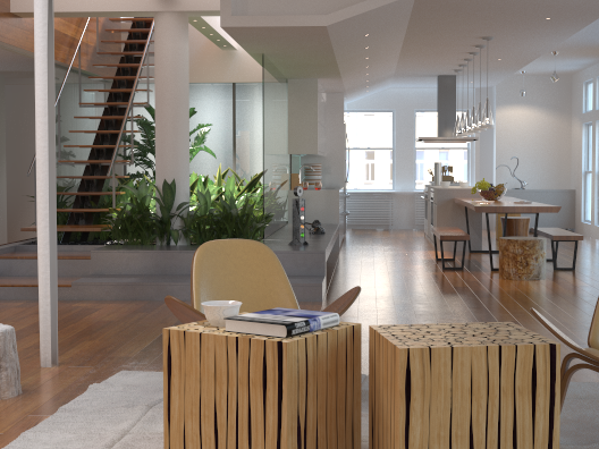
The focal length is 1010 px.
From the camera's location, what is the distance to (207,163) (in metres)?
13.9

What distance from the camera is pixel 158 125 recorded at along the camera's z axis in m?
9.58

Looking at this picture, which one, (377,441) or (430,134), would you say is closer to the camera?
(377,441)

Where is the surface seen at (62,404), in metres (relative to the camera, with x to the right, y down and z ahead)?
(-1.10, 0.84, 4.72)

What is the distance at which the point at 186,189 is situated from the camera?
965 cm

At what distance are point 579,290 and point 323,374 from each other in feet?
19.5

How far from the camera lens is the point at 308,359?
347 centimetres

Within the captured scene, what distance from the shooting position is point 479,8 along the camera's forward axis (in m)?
8.95

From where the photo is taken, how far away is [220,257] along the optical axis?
200 inches

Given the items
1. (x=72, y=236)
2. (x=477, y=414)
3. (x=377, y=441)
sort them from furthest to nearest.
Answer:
(x=72, y=236)
(x=377, y=441)
(x=477, y=414)

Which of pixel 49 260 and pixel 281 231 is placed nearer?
pixel 49 260

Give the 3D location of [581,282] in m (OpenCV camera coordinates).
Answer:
(2.70, 0.56, 9.59)

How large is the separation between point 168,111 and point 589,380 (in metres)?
5.45

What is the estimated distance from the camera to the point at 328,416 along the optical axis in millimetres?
3590

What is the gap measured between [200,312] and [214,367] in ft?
2.85

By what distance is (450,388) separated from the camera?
3272 millimetres

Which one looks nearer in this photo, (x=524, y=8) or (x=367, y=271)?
(x=524, y=8)

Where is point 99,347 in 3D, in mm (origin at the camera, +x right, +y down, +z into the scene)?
(-1228, 755, 6206)

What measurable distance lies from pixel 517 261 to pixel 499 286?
1.93 feet

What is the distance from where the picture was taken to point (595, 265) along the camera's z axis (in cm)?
1125

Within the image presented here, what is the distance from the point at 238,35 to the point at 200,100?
5084mm

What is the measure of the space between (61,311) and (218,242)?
3079 mm

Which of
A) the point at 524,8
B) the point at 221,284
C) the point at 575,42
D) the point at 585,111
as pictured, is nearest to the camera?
the point at 221,284
